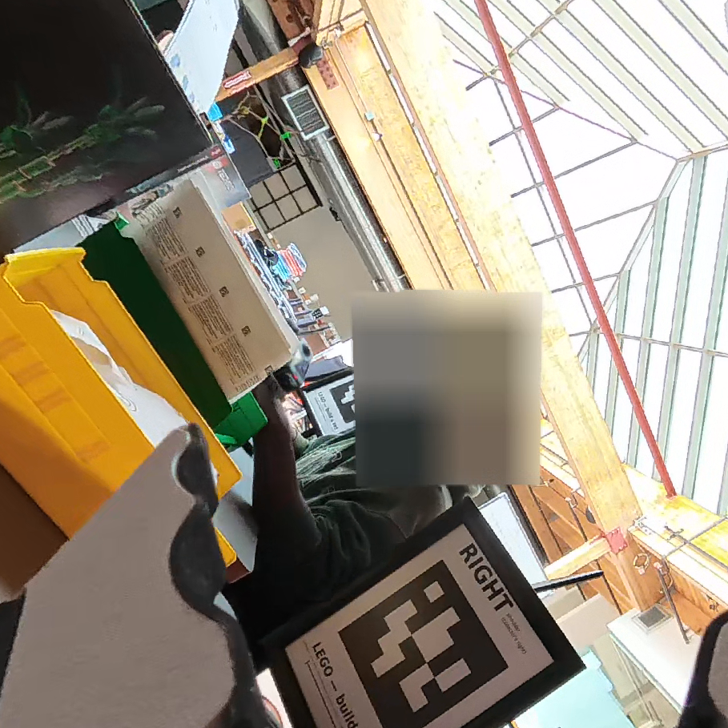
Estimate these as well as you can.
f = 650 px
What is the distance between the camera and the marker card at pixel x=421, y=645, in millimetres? 685
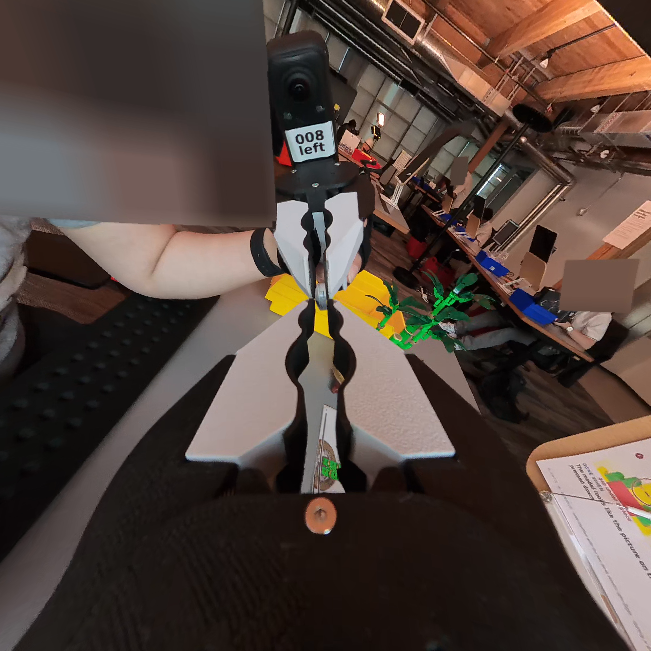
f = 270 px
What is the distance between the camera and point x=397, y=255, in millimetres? 4319
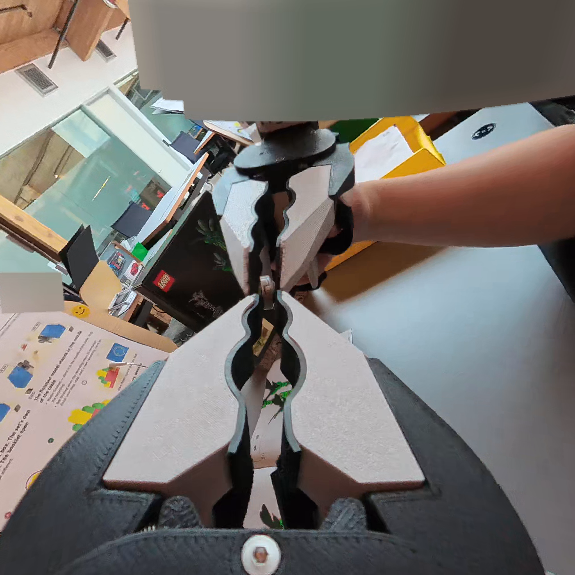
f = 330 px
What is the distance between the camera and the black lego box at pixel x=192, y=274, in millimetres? 510
